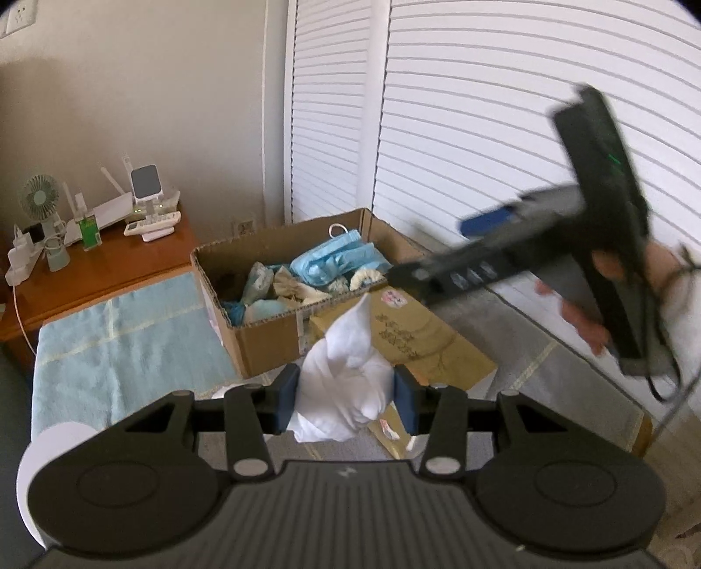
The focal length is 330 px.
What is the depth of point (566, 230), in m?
0.126
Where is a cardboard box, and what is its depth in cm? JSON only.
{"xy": [259, 346], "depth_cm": 25.9}
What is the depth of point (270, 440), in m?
0.233
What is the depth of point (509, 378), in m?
0.287
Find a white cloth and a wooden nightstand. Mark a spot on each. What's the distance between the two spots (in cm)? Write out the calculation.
White cloth: pixel (344, 390), depth ≈ 13.0 cm
Wooden nightstand: pixel (125, 263), depth ≈ 51.8 cm
Difference in the image plane ≈ 43.2 cm
Depth difference = 51.8 - 13.0 = 38.8 cm
Straight-line distance = sqrt(difference in the image plane^2 + depth difference^2) = sqrt(43.2^2 + 38.8^2) = 58.1 cm
